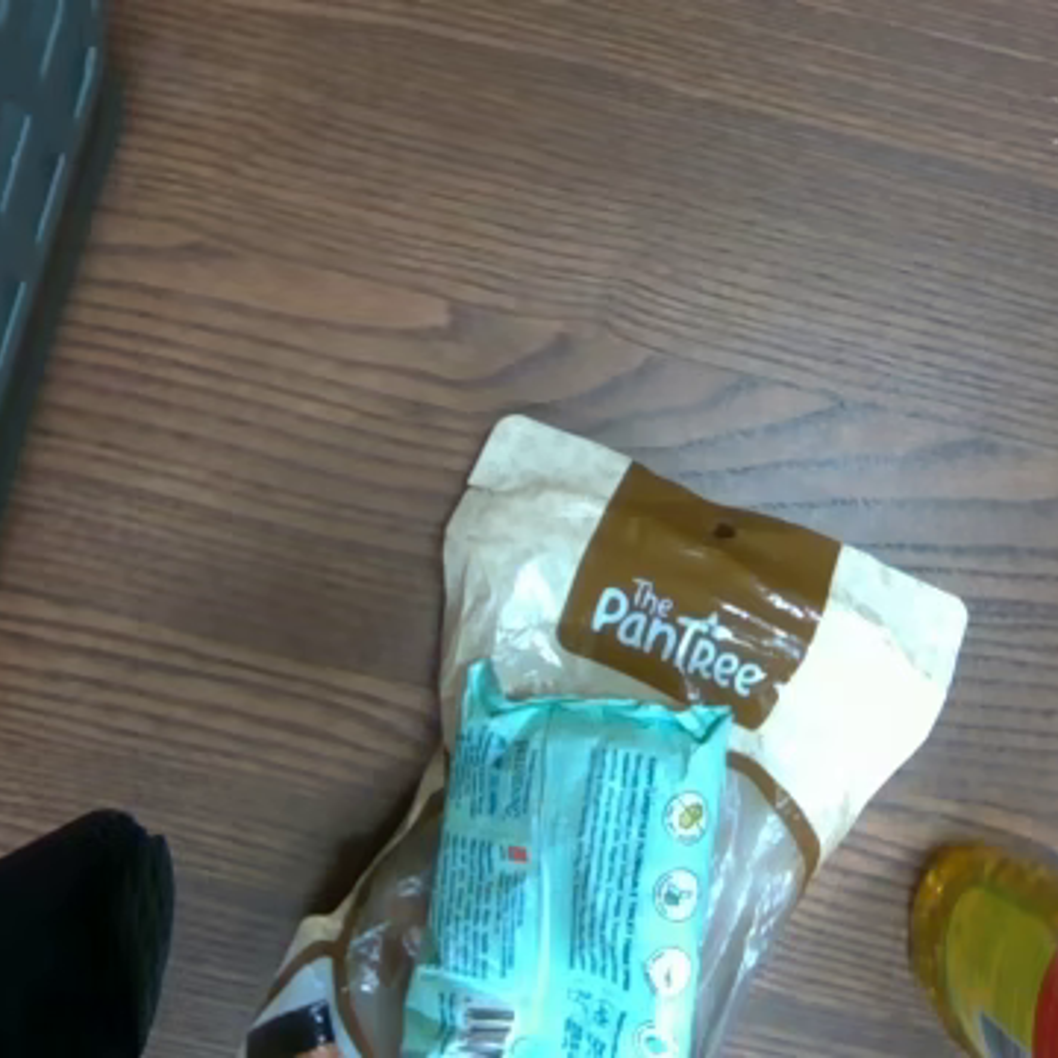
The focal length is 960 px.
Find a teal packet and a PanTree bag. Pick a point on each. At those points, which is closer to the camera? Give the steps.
Teal packet: at (562, 853), depth ≈ 24.1 cm
PanTree bag: at (695, 636), depth ≈ 26.8 cm
Comparison: 24.1 < 26.8
Answer: teal packet
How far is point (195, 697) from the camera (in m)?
0.295
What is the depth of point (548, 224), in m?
0.312
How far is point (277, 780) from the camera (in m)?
0.296
